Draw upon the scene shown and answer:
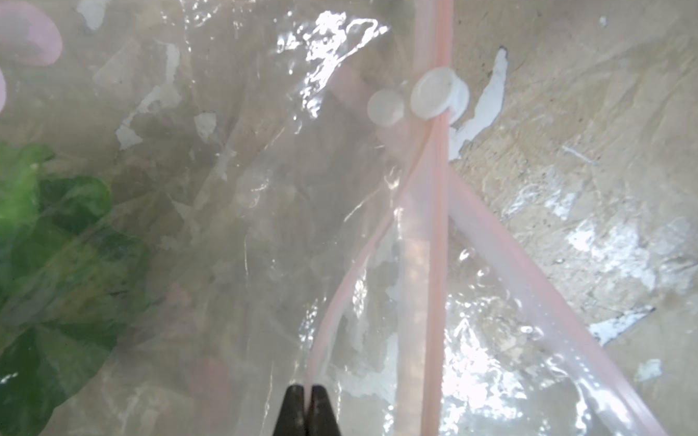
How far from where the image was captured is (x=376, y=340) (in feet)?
0.55

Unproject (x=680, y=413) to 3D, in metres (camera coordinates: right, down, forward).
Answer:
(0.128, 0.072, 0.155)

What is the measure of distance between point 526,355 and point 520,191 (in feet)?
0.21

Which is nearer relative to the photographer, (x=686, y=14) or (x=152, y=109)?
(x=686, y=14)

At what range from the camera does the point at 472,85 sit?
16.0cm

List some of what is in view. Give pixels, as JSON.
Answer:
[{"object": "white slider", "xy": [438, 93]}]

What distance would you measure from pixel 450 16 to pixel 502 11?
2.1 centimetres

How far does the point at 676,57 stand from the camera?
5.95 inches

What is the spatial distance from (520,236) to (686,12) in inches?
3.94

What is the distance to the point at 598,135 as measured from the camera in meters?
0.15

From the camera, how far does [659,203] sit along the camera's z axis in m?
0.15

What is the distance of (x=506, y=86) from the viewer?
6.24 inches

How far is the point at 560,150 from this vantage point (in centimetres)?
15.7

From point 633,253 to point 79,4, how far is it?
299 millimetres

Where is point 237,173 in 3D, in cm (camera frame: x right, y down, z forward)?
(-5.7, -2.1, 17.2)

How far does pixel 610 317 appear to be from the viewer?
15.7cm
